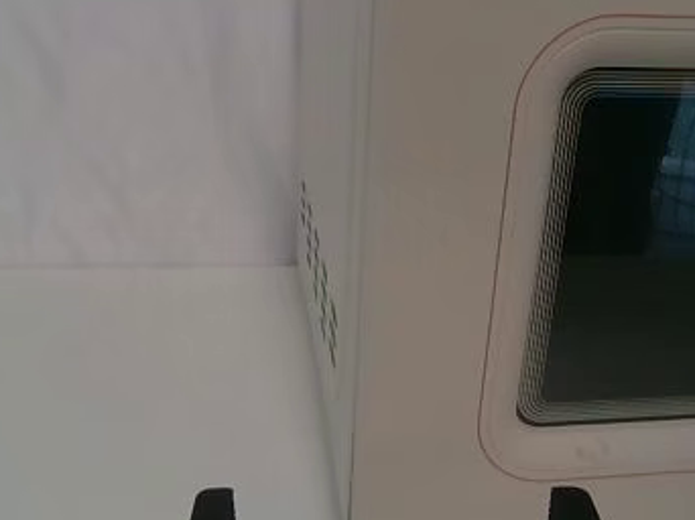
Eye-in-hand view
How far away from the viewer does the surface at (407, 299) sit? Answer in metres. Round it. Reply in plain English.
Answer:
From the lens, the surface at (407, 299) is about 0.25 metres away.
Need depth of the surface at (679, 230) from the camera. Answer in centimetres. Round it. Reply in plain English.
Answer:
The distance between the lens and the surface at (679, 230) is 25 centimetres.
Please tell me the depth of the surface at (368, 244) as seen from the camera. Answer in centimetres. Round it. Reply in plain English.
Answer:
From where the picture was taken, the surface at (368, 244) is about 24 centimetres away.
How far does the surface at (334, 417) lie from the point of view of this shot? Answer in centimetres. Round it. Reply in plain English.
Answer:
The surface at (334, 417) is at a depth of 35 centimetres.
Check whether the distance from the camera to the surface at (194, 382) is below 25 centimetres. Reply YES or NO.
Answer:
NO
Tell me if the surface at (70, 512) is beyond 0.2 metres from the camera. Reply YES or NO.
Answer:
YES
